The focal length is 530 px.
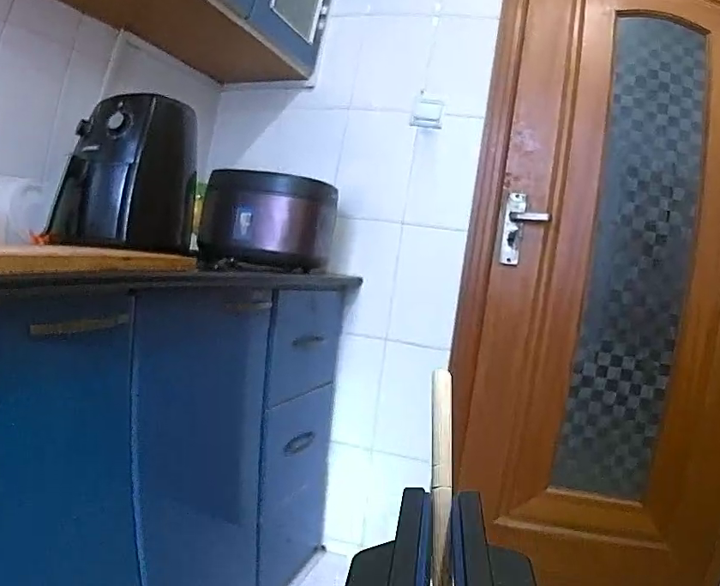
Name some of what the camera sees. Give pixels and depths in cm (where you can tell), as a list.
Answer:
- air fryer [128,172]: 80.5 cm
- wooden door [636,258]: 115.4 cm
- rice cooker [267,216]: 110.3 cm
- thin wooden utensil handle [443,431]

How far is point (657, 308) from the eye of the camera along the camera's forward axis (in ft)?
3.731

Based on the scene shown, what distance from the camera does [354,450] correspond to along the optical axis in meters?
1.378

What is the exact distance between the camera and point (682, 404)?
1.105 meters

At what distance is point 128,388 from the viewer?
0.629m

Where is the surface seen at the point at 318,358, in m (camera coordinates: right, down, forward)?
(-0.099, 0.152, 1.244)

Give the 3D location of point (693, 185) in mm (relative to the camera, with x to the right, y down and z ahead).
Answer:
(804, -294, 1103)

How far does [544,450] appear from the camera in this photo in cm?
122.0

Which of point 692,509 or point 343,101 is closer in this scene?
point 692,509

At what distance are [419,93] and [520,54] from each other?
28.2 cm

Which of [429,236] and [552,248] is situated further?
[429,236]

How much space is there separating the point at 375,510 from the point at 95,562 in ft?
3.054

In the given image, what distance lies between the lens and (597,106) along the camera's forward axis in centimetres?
117.5

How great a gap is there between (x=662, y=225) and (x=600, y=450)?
1.926ft

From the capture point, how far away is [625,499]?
1.158 metres

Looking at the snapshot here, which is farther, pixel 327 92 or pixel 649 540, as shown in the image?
pixel 327 92

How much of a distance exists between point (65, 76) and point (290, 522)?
3.748 ft

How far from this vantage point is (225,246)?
3.648ft
